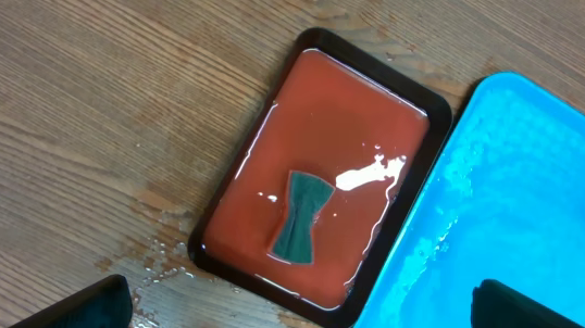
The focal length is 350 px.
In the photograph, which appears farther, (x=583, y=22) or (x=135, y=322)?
(x=583, y=22)

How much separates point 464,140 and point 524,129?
0.081 meters

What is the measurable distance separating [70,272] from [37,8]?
275 millimetres

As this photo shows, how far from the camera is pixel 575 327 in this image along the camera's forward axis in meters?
0.065

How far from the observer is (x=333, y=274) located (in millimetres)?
387

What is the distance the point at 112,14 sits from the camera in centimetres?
38.1

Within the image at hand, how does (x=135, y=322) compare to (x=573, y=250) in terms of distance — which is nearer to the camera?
(x=135, y=322)

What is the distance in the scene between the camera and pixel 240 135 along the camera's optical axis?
389 millimetres

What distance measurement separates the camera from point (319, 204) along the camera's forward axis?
1.258 ft

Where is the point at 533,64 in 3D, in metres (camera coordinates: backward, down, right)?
(-0.433, -0.125, 0.302)

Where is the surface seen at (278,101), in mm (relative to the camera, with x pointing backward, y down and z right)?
(-391, -69, -15)

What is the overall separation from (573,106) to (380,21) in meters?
0.272

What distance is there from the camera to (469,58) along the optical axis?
424mm

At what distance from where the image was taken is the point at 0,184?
1.178 ft

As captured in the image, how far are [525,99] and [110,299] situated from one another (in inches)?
19.18

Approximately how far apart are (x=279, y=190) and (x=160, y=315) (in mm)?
181

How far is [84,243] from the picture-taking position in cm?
36.4

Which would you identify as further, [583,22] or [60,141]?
[583,22]

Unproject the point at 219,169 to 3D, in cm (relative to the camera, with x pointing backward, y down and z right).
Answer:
(-38.4, 0.7, -7.9)

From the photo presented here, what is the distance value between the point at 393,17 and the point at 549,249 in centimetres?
34.0

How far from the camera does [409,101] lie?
0.405m
